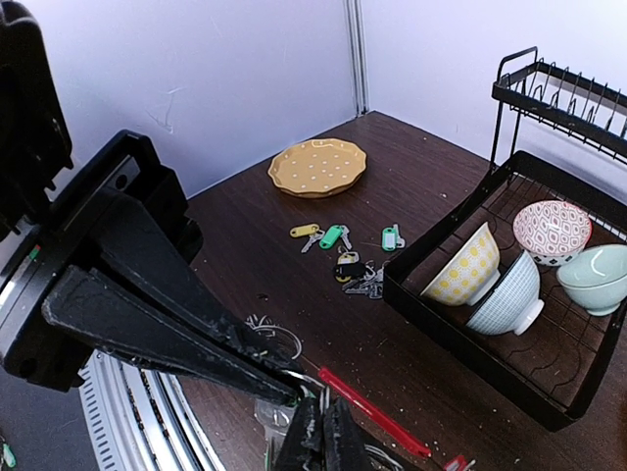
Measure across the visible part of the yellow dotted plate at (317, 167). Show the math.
Actual span ~ 19.4 cm
Opposite edges: (269, 168), (365, 168)
Apparent span = 365 - 269 = 96 px
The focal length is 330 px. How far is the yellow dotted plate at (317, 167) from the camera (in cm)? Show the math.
Distance from the camera = focal length * actual span / apparent span = 330 * 19.4 / 96 = 66.7 cm
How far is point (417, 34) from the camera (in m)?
0.62
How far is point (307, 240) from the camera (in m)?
0.53
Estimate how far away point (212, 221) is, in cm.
60.3
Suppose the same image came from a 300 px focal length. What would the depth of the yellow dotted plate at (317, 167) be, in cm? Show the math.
Distance from the camera = focal length * actual span / apparent span = 300 * 19.4 / 96 = 60.6 cm
